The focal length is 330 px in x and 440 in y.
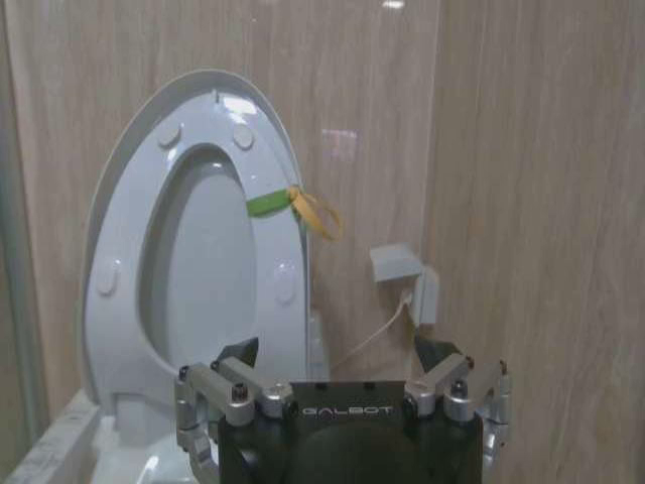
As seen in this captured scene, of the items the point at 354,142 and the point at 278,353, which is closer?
the point at 278,353

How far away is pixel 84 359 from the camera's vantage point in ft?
1.79

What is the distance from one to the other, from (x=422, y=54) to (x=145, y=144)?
2.202 feet

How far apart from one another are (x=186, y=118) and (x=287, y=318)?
318 mm

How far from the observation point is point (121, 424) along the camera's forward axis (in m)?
0.59

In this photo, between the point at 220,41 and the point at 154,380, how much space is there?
2.019 feet

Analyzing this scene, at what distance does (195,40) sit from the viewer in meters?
0.81

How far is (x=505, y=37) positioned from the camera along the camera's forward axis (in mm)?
535

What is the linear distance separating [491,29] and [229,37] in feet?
1.95

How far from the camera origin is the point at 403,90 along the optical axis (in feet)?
2.79

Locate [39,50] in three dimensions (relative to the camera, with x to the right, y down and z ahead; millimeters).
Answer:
(-707, -366, 814)

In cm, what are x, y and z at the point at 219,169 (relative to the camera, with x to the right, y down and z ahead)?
(-19.0, -10.5, 59.6)

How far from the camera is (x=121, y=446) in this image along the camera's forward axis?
1.954ft

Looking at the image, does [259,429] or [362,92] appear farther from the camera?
[362,92]

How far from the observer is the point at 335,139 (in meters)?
0.86

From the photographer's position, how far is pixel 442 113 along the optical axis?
30.78 inches

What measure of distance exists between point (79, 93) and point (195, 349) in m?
0.62

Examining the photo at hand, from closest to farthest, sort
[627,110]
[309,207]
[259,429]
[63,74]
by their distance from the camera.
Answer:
[259,429], [627,110], [309,207], [63,74]

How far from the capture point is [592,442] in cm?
34.3

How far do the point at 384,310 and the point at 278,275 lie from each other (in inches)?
18.83

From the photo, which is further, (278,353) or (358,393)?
(278,353)

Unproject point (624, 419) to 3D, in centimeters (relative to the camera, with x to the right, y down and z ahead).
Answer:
(29.0, 12.5, 31.1)

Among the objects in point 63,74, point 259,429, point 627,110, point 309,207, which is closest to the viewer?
point 259,429
